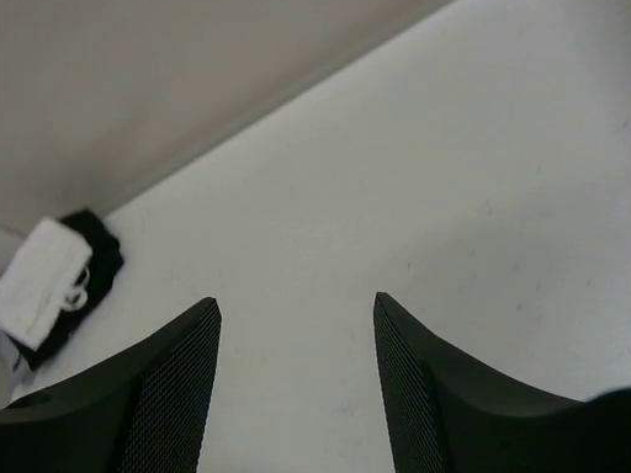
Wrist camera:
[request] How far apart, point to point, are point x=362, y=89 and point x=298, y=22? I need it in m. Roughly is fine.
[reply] 0.12 m
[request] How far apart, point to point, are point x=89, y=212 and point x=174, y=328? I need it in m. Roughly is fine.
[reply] 0.69 m
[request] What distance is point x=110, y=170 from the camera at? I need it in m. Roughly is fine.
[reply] 0.78 m
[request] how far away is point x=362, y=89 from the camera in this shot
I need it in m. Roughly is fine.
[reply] 0.51 m
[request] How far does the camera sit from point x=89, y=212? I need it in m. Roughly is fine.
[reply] 0.73 m
